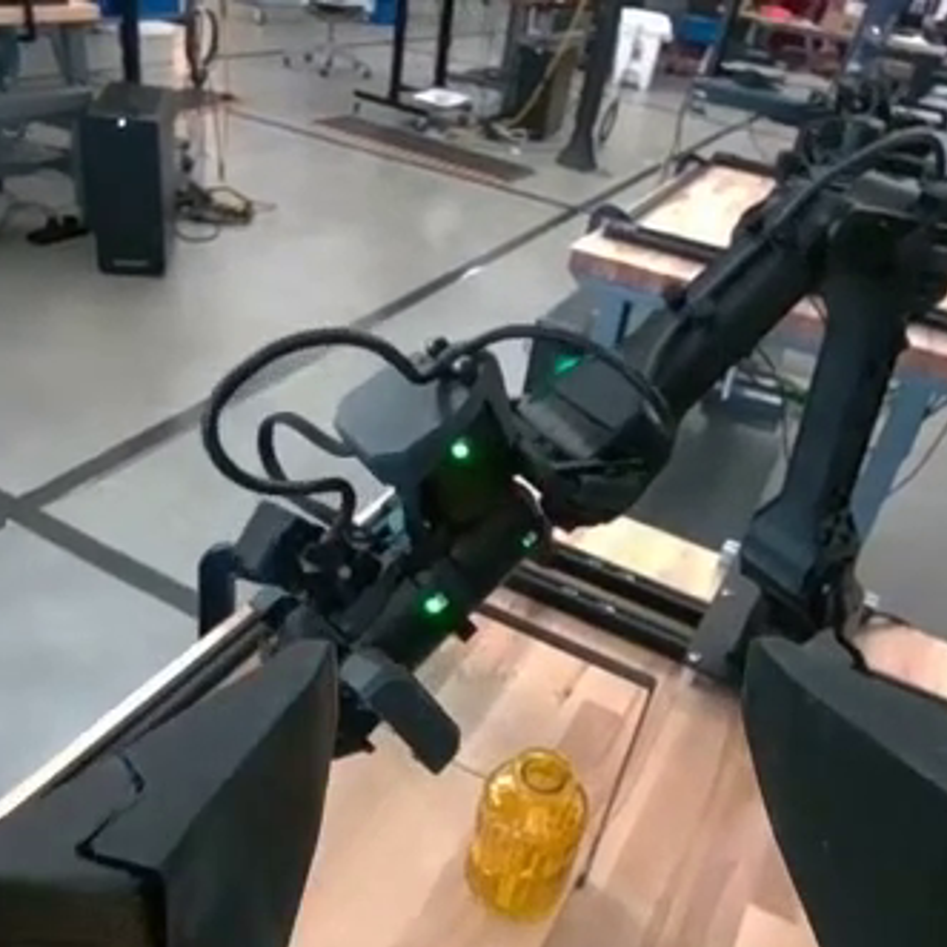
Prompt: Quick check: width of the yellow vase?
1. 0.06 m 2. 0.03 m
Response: 1

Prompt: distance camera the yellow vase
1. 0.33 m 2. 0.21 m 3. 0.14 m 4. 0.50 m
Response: 4

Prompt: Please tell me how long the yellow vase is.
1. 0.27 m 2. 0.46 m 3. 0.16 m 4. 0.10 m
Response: 4

